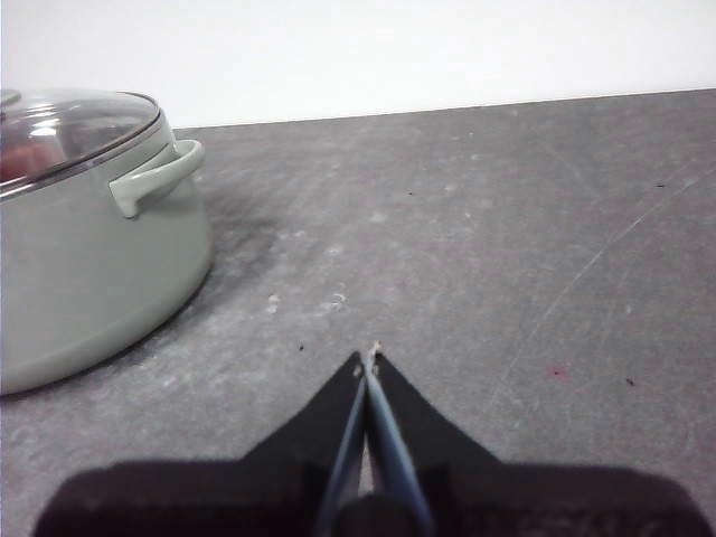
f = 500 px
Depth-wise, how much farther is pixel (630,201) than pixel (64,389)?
Approximately 96mm
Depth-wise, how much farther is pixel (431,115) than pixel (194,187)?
Approximately 336mm
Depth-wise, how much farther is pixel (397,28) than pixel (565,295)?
Approximately 360mm
